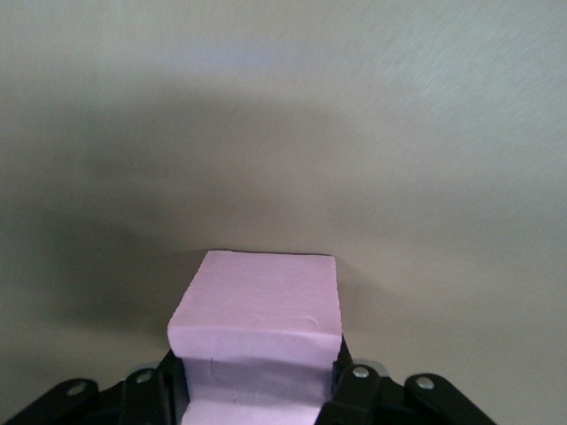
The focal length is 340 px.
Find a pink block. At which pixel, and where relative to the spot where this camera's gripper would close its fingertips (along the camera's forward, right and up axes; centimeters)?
(257,327), offset (-4.8, 0.1, 2.2)

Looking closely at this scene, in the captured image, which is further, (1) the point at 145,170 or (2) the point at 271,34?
(1) the point at 145,170

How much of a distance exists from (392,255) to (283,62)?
102 mm

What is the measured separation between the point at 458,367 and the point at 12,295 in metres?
0.251

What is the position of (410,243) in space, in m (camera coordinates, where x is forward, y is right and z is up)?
(0.165, 0.060, -0.014)

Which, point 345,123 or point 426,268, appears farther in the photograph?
point 426,268

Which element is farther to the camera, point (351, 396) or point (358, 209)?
point (358, 209)

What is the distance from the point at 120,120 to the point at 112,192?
0.116 feet

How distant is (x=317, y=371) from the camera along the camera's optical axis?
11.9 cm

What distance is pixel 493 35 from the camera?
0.133 metres

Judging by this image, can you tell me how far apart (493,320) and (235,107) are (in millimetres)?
167

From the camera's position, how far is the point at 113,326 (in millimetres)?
193

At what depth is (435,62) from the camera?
0.138 metres

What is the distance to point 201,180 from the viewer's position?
16.2 centimetres

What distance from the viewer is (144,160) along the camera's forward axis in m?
0.160

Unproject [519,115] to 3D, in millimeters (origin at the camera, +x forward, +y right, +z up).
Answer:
(142, 98, 41)

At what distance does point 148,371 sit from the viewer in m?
0.114

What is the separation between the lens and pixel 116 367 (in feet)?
0.665
